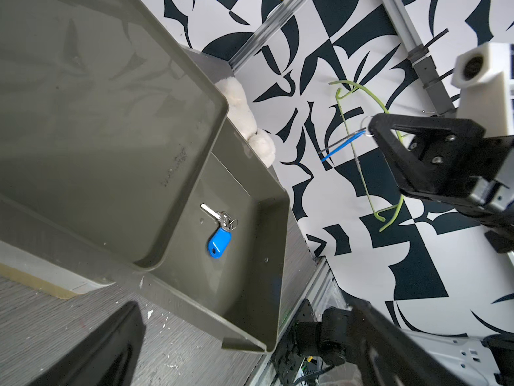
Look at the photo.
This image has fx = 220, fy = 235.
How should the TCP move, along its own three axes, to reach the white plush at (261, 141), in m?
Move the gripper 0.044 m right, 0.049 m down and 0.439 m forward.
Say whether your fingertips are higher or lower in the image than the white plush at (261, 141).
In the image, the fingertips appear lower than the white plush at (261, 141).
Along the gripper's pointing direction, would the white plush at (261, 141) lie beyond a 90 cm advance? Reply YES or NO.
NO
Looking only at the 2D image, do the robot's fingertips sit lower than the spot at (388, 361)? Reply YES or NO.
NO.
